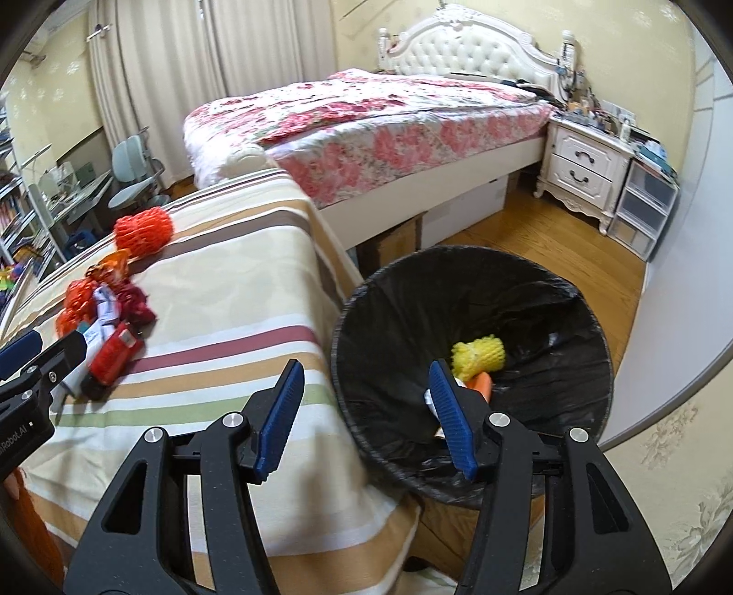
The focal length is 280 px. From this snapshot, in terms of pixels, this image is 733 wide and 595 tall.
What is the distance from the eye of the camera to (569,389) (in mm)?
213

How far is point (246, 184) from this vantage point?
1.144ft

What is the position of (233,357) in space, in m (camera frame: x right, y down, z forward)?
(-0.081, 0.037, 0.155)

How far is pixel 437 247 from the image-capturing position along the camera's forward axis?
1.027 ft

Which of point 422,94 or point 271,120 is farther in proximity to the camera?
point 422,94

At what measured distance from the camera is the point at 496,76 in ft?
4.61

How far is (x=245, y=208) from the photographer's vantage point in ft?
0.95

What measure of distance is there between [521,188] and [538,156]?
275 millimetres

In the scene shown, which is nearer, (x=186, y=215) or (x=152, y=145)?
(x=186, y=215)

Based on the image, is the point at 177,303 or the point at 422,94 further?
the point at 422,94

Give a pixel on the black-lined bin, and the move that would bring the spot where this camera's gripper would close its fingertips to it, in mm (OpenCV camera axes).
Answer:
(591, 330), offset (227, -1, 91)

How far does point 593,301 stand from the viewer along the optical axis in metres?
0.90

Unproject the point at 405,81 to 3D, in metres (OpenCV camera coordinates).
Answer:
(0.237, -1.354, 1.395)

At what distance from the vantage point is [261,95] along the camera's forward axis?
1538 millimetres

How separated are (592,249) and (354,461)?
1.58 m

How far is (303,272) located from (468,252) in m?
0.20

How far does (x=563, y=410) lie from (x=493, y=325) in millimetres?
160

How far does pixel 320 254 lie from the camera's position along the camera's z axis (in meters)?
0.33
